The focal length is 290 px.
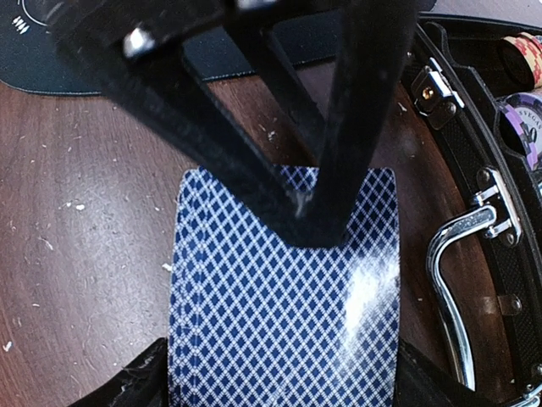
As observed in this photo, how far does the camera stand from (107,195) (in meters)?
0.110

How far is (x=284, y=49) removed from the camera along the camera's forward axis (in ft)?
0.440

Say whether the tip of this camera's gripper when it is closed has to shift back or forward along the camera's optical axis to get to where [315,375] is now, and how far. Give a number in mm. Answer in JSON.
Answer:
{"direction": "back", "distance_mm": 19}

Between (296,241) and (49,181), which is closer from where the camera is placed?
(296,241)

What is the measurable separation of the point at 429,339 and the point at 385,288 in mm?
52

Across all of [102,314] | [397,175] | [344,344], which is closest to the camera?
[344,344]

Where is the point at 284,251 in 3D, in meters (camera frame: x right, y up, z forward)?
(0.003, -0.015, 0.083)

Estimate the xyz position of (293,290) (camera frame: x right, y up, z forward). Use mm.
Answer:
(5, -26, 80)

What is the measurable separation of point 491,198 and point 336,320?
0.079 metres

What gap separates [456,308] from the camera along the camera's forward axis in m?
0.096

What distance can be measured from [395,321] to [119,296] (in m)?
0.101

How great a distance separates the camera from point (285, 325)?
0.253ft

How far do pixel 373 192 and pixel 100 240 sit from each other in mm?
107

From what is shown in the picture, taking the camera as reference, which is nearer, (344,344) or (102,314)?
(344,344)

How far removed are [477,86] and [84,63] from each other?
5.24 inches

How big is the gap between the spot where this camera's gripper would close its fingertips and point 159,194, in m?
0.078

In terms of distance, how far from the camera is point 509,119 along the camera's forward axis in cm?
9.1

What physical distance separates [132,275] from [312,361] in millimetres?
74

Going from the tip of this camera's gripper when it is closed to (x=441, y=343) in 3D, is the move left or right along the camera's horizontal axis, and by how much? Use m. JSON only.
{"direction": "right", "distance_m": 0.071}

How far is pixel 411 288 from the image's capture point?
0.107 metres

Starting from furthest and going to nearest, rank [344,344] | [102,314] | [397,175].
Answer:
[397,175]
[102,314]
[344,344]

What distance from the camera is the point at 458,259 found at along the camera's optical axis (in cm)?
11.2

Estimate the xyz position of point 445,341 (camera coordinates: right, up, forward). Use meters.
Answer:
(0.072, -0.059, 0.097)

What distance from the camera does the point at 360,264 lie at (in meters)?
0.082

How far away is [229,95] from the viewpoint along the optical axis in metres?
0.126

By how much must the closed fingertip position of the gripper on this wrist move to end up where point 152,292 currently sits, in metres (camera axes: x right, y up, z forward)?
(-0.049, 0.020, 0.009)

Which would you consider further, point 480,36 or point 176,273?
point 480,36
